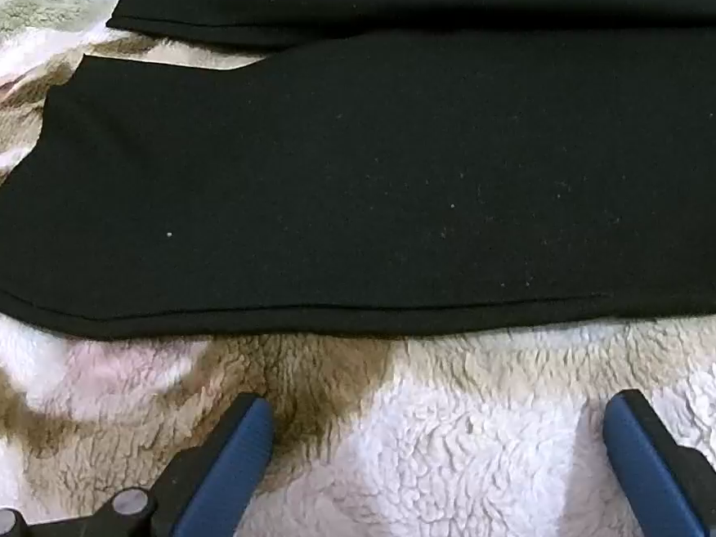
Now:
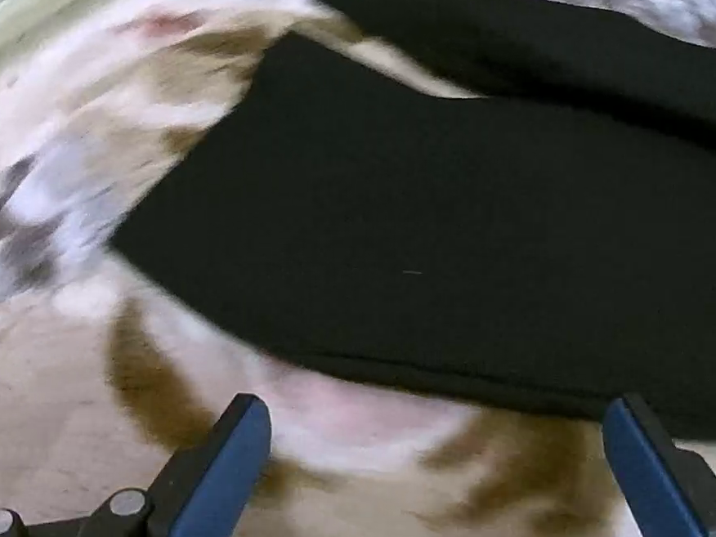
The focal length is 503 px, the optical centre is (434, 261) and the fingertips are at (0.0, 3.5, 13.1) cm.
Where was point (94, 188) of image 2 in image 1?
out of view
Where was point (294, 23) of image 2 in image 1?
[93, 50]
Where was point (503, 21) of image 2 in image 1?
out of view
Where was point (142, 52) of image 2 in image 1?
out of view
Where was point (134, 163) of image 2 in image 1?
out of view
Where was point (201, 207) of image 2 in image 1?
[6, 230]
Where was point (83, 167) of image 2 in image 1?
out of view
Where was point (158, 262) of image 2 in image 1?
out of view
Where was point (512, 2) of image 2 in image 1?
out of view
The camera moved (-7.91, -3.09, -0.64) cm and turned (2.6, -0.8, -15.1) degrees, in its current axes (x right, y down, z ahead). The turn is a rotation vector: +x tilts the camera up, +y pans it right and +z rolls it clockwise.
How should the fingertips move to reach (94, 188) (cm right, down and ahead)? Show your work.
In image 1: out of view, so can't triangulate
Depth by eye ≈ 14.1 cm
Right of the camera ≈ -11.5 cm
Down from the camera ≈ -2.5 cm
From the fingertips = (right, down, depth) − fingertips = (-11.5, -2.5, 14.1) − (0.0, 3.5, 13.1) = (-11.5, -6.0, 1.0) cm
If I closed now, would that point be between the fingertips? no
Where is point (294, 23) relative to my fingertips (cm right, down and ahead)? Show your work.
In image 1: (93, 50)
Lens distortion: too large to triangulate
Depth by eye ≈ 22.5 cm
Right of the camera ≈ -7.0 cm
Down from the camera ≈ -12.0 cm
From the fingertips = (right, down, depth) − fingertips = (-7.0, -12.0, 22.5) − (0.0, 3.5, 13.1) = (-7.0, -15.5, 9.4) cm
If I closed now, would that point be between the fingertips? no
